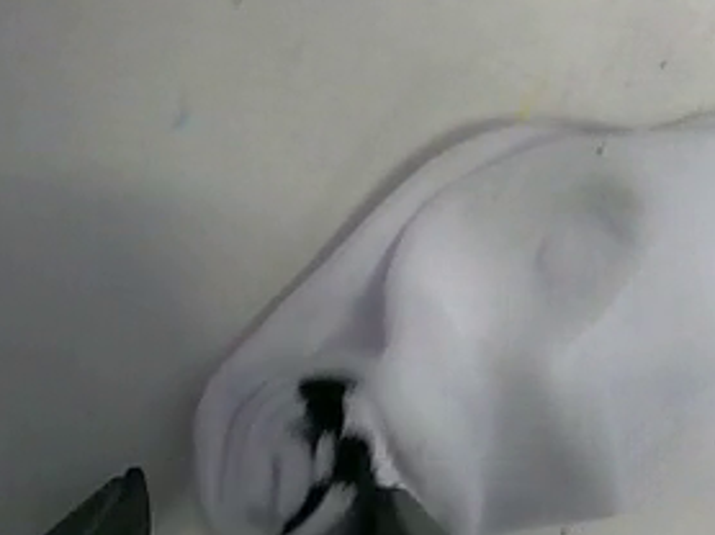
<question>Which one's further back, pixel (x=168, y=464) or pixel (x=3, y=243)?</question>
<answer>Pixel (x=168, y=464)</answer>
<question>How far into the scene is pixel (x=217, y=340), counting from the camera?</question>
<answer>Approx. 15.5 cm</answer>
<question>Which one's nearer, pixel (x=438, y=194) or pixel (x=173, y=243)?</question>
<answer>Pixel (x=173, y=243)</answer>
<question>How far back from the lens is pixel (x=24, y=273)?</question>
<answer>Approx. 13.1 cm</answer>
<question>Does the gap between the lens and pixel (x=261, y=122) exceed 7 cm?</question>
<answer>Yep</answer>
